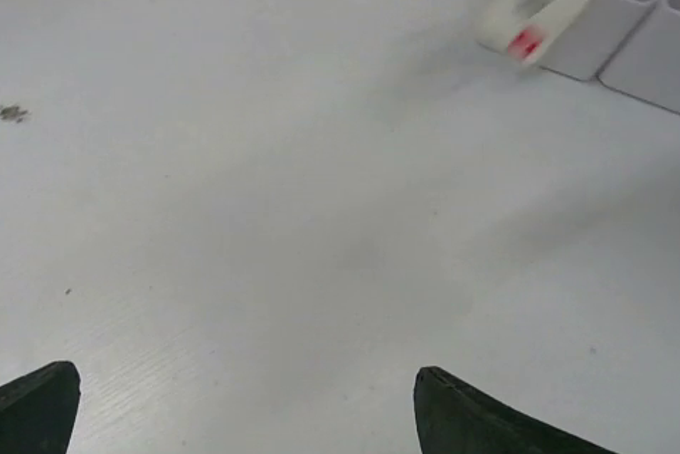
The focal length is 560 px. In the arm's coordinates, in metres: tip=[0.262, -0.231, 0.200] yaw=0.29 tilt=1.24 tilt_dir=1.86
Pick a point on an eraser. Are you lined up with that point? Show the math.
Eraser: pixel (528, 29)
Spot straight below the gripper: (247, 452)
Offset right in the image ≈ 0.190 m
Offset up in the image ≈ 0.284 m
Image right, in the arm's axes = (cos(yaw), sin(yaw)) = (cos(0.29), sin(0.29)) = (0.958, 0.286)
Image up, in the arm's axes = (-sin(yaw), cos(yaw)) = (-0.286, 0.958)
Move = offset right × image right + offset up × image up = 0.190 × (0.958, 0.286) + 0.284 × (-0.286, 0.958) = (0.101, 0.326) m
Goal = tip + move = (0.262, -0.231) + (0.101, 0.326) = (0.363, 0.095) m
Length of the move = √(0.101² + 0.326²) = 0.341 m
Lined up (within 0.02 m)? 0.341 ≥ 0.02, so no
